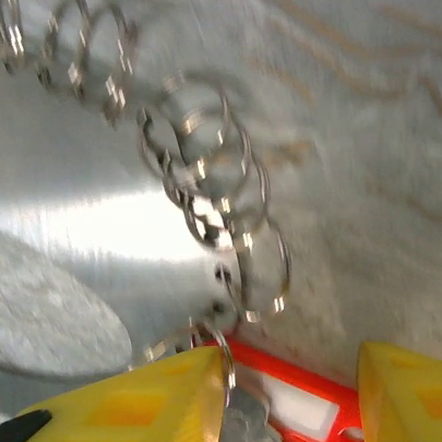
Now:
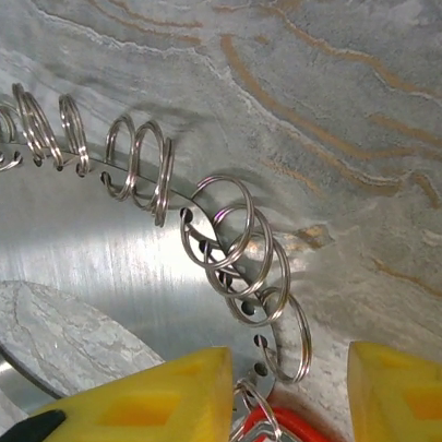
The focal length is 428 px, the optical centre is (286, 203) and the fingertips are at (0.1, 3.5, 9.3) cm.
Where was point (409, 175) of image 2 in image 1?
[416, 78]
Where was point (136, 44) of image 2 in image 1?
out of view
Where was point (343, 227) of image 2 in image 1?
[333, 140]
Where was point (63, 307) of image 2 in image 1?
out of view
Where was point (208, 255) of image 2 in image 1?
[169, 171]
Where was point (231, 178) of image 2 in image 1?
[206, 80]
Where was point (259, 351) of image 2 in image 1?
[221, 285]
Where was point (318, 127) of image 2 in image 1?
[314, 20]
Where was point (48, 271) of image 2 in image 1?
out of view
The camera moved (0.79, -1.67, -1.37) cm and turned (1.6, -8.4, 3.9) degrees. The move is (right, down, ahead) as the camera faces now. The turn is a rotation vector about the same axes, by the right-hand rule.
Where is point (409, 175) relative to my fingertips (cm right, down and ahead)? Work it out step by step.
Match in image 1: (416, 78)
Lens distortion: small
With the camera's turn undone = (416, 78) rotated by (-1.6, 8.4, -3.9) degrees = (478, 73)
Parallax in y = 73 - 175 = -102 px
Pixels from centre = 73 - 203 = -130 px
Depth = (focal length * move down - pixels from centre * move ahead) / parallax = (428 * (-1.67) - (-130) * (-1.37)) / (-102) = (-714.76 - 178.1) / (-102) = -892.86 / (-102) = 8.8 cm
Right of the camera = (x - centre x) * depth / focal length = (409 - 286) * 8.8 / 428 = 2.5 cm
Down from the camera = (y - centre y) * depth / focal length = (175 - 203) * 8.8 / 428 = -0.6 cm
From the fingertips = (right, down, depth) - fingertips = (2.5, -0.6, 8.8) - (0.1, 3.5, 9.3) = (2.4, -4.1, -0.5) cm
If I closed now, would that point be between the fingertips? no
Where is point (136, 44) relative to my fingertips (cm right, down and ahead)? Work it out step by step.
Match in image 1: out of view, so can't triangulate
Estimated depth ~ 11.0 cm
Right of the camera = (x - centre x) * depth / focal length = (136 - 286) * 11.0 / 428 = -3.9 cm
Down from the camera = (y - centre y) * depth / focal length = (44 - 203) * 11.0 / 428 = -4.1 cm
From the fingertips = (right, down, depth) - fingertips = (-3.9, -4.1, 11.0) - (0.1, 3.5, 9.3) = (-4.0, -7.6, 1.7) cm
If I closed now, would that point be between the fingertips? no
